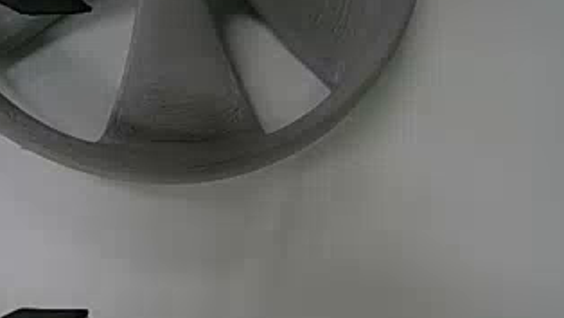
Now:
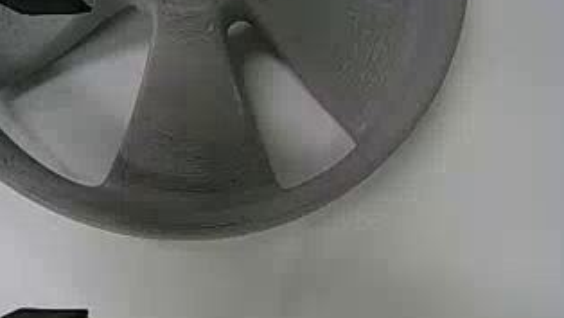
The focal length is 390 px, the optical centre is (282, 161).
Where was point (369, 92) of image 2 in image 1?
[341, 44]
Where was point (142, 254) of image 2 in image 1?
[140, 205]
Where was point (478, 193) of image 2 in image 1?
[446, 135]
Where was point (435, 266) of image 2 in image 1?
[410, 203]
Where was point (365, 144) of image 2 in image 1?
[339, 91]
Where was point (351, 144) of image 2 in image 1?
[326, 92]
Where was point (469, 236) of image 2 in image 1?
[439, 174]
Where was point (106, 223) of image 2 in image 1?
[106, 170]
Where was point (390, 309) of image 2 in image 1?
[371, 244]
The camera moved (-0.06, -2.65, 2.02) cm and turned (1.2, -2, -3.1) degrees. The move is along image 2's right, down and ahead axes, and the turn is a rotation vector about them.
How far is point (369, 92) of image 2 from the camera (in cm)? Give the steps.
In image 1: (341, 44)
Lens distortion: small
Corrected for the turn = (341, 44) rotated by (-1.2, 2, 3.1) degrees = (361, 56)
Shift in y = 56 − 92 = -36 px
Pixels from centre = 56 − 161 = -105 px
Depth = (focal length × move down − pixels from centre × move ahead) ÷ shift = (390 × (-2.65) − (-105) × 2.02) ÷ (-36) = (-1033.5 − (-212.1)) ÷ (-36) = -821.4 ÷ (-36) = 22.8 cm
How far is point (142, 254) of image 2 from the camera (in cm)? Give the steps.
In image 1: (140, 205)
Lens distortion: small
Corrected for the turn = (140, 205) rotated by (-1.2, 2, 3.1) degrees = (153, 205)
Shift in y = 205 − 254 = -49 px
Pixels from centre = 205 − 161 = 44 px
Depth = (focal length × move down − pixels from centre × move ahead) ÷ shift = (390 × (-2.65) − 44 × 2.02) ÷ (-49) = (-1033.5 − 88.88) ÷ (-49) = -1122.38 ÷ (-49) = 22.9 cm
